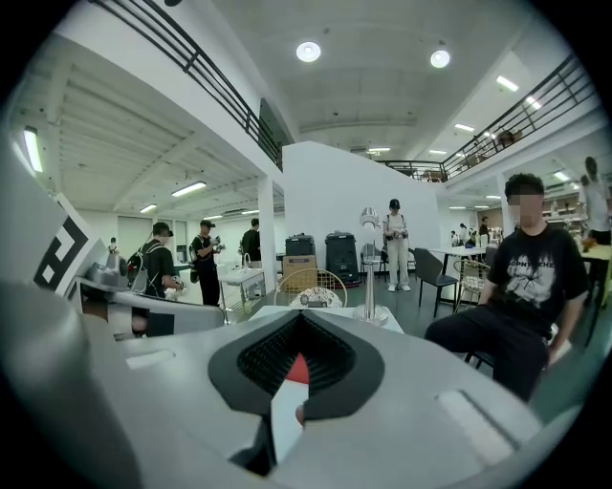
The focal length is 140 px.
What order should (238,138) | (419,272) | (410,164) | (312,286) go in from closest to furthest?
(419,272) < (238,138) < (312,286) < (410,164)

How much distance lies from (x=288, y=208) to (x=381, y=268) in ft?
8.586

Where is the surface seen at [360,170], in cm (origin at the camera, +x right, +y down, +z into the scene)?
(132.7, -168.5, 314.9)

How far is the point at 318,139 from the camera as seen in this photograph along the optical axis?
600.7 centimetres

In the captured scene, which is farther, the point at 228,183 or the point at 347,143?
the point at 347,143

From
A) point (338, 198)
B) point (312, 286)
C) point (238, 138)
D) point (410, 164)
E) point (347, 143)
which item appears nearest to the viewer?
point (238, 138)

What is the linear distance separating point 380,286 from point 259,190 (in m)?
3.014

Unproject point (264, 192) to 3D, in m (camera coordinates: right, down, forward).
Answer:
(-0.816, -0.990, 2.825)

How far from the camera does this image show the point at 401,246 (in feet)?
7.115

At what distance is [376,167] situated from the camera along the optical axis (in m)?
3.067

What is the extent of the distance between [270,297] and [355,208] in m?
2.573

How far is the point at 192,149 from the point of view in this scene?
60.92 inches

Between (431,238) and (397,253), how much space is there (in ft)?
5.215

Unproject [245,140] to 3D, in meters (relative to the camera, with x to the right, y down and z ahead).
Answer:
(-0.965, -1.636, 2.002)

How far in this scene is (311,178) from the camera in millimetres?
3400

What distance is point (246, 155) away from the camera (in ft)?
6.667

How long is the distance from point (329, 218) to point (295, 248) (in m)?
1.135

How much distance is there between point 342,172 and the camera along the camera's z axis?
10.614ft

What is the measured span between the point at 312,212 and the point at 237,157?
6.487ft

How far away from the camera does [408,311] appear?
1475 millimetres

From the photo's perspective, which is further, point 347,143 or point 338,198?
point 347,143

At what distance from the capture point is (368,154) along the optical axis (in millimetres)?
6039

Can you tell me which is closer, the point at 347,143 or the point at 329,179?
the point at 329,179
